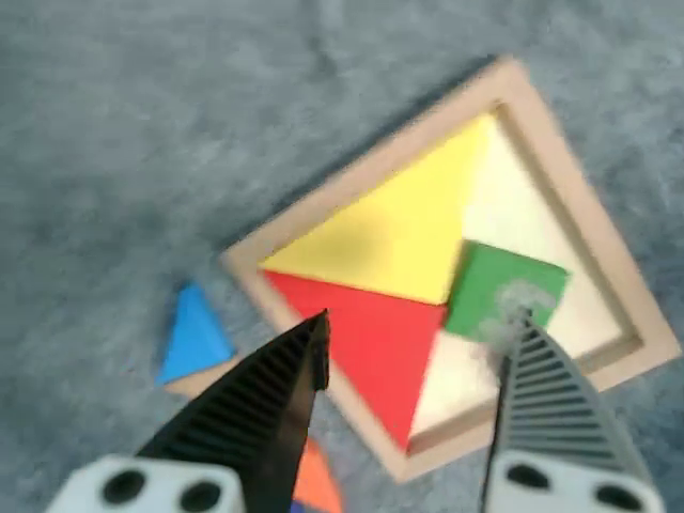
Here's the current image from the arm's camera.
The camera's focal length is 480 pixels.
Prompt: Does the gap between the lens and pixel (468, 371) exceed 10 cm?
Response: yes

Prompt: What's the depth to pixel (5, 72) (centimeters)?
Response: Looks like 17.2 cm.

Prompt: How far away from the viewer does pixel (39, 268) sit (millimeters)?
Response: Around 197 mm.

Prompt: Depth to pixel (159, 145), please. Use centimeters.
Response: Roughly 17.5 cm from the viewpoint.

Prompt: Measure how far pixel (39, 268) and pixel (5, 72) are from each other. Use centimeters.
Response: Looks like 7.5 cm.

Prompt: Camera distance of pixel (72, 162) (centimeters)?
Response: Somewhere near 18.1 cm.

